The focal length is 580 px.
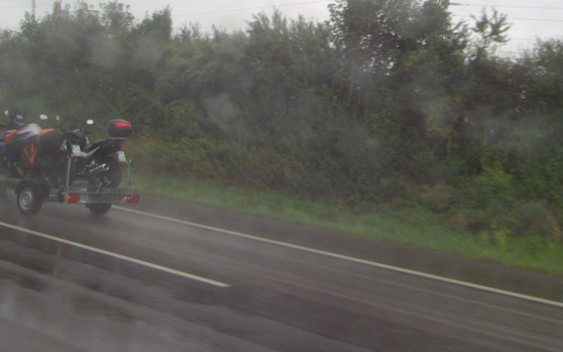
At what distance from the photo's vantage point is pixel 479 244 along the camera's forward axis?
14612 millimetres

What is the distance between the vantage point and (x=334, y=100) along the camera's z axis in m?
22.5

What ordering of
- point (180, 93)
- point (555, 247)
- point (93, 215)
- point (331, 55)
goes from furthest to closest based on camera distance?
point (180, 93), point (331, 55), point (555, 247), point (93, 215)

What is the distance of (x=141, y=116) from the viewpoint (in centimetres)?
2449

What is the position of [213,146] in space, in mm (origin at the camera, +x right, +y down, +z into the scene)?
(-2436, -1026, 20795)

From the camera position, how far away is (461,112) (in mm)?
19692

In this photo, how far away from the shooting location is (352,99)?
2315 centimetres

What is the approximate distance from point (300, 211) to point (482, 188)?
214 inches

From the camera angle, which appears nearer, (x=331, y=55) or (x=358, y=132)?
(x=358, y=132)

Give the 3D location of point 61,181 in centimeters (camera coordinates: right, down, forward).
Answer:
(-379, 9, 986)

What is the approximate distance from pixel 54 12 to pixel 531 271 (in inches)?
1101

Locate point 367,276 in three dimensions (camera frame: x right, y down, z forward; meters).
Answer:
(1.21, 1.36, 8.25)

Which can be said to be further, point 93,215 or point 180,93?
point 180,93

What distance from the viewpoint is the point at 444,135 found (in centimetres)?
1903

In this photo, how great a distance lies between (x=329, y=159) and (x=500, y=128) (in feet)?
19.0

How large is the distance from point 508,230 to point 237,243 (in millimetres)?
8600

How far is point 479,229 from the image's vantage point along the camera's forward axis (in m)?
15.8

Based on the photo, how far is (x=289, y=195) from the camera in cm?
1860

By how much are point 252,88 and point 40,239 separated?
55.8ft

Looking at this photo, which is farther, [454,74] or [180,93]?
[180,93]

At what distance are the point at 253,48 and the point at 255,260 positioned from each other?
17.5 meters

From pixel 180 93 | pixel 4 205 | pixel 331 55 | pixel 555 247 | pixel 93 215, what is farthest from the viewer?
pixel 180 93

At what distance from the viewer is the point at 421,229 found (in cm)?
1569
